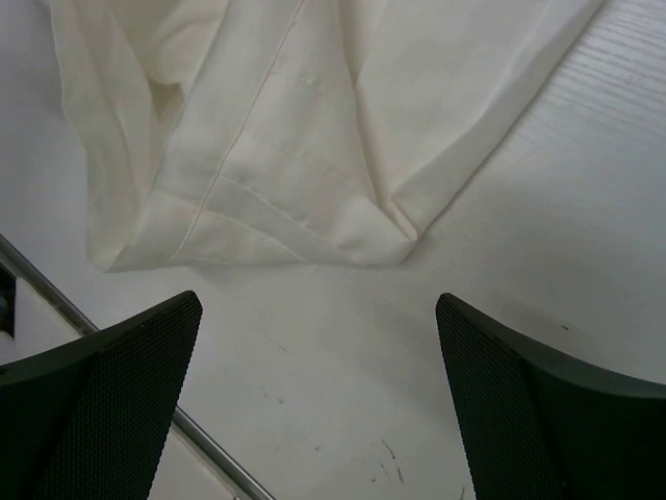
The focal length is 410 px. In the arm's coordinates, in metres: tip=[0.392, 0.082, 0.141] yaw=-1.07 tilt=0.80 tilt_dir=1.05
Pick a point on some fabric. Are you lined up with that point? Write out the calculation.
Fabric: at (355, 111)
Going straight down, the gripper lands at: (414, 245)
Error right in the picture ≈ -0.041 m
Error up in the picture ≈ 0.079 m
Picture right, in the arm's axes = (cos(yaw), sin(yaw)) = (cos(-1.07), sin(-1.07)) = (0.480, -0.877)
Picture up, in the arm's axes = (-sin(yaw), cos(yaw)) = (0.877, 0.480)
Move = error right · picture right + error up · picture up = -0.041 · (0.480, -0.877) + 0.079 · (0.877, 0.480) = (0.050, 0.074) m
New position = tip + move = (0.392, 0.082) + (0.050, 0.074) = (0.442, 0.156) m
Distance to move = √(0.050² + 0.074²) = 0.089 m
Lined up (within 0.02 m)? 0.089 ≥ 0.02, so no
